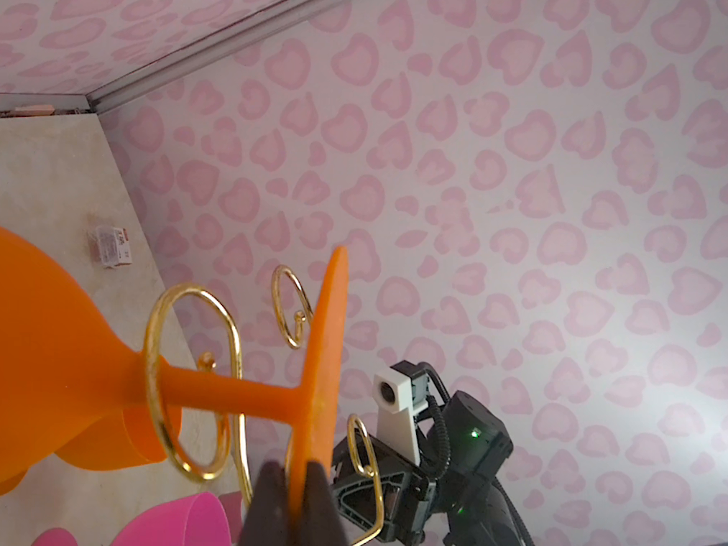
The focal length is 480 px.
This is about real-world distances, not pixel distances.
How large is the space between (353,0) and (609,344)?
649 mm

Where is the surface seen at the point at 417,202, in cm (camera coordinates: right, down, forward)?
(7.9, -10.7, 78.8)

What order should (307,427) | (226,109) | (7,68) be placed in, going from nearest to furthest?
(307,427), (7,68), (226,109)

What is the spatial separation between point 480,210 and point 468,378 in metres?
0.273

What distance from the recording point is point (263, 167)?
76.6cm

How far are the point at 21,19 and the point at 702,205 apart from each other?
912 millimetres

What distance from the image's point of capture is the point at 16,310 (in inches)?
4.41

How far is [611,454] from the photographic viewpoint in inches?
36.10

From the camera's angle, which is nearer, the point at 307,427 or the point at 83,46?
the point at 307,427

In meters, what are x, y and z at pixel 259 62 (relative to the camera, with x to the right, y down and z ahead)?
(-0.166, -0.308, 0.712)

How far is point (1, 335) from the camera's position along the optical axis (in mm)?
108

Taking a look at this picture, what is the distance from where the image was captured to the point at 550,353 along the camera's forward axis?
2.848 feet

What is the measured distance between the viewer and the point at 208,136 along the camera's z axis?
74.8cm

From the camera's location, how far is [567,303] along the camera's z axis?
84.3 centimetres

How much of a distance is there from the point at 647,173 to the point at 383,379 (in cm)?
54.3

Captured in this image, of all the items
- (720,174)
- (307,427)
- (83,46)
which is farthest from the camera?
(720,174)

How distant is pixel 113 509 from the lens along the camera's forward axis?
536 millimetres

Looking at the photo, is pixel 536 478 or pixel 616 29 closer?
pixel 616 29

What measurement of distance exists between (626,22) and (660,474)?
678 millimetres

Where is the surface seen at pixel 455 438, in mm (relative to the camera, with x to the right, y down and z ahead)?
(90, 160, 553)

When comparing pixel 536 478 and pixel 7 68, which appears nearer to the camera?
pixel 7 68

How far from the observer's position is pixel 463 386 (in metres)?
0.887

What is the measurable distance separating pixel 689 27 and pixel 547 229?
0.315 metres
